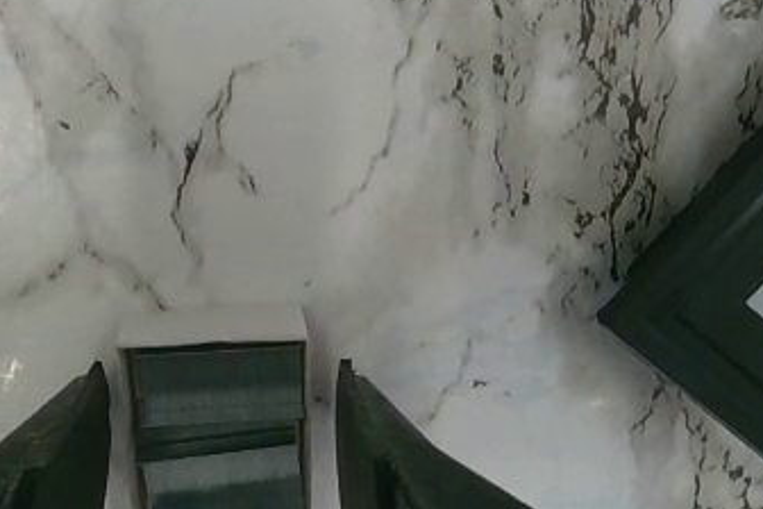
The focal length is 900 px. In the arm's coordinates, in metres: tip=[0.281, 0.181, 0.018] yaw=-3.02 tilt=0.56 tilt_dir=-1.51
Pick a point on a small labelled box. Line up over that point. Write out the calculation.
Small labelled box: pixel (212, 376)
Going straight down, the gripper lands at: (219, 397)
Offset right in the picture: about -0.001 m
Offset up in the picture: about 0.008 m
Picture right, in the arm's axes = (cos(yaw), sin(yaw)) = (cos(-3.02), sin(-3.02)) = (-0.993, -0.121)
Picture up, in the arm's axes = (-sin(yaw), cos(yaw)) = (0.121, -0.993)
Move = offset right * picture right + offset up * picture up = -0.001 * (-0.993, -0.121) + 0.008 * (0.121, -0.993) = (0.002, -0.008) m
Goal = tip + move = (0.281, 0.181) + (0.002, -0.008) = (0.283, 0.173) m
Length of the move = sqrt(0.002^2 + (-0.008)^2) = 0.008 m
Lined up already (within 0.02 m)? 0.008 < 0.02, so yes
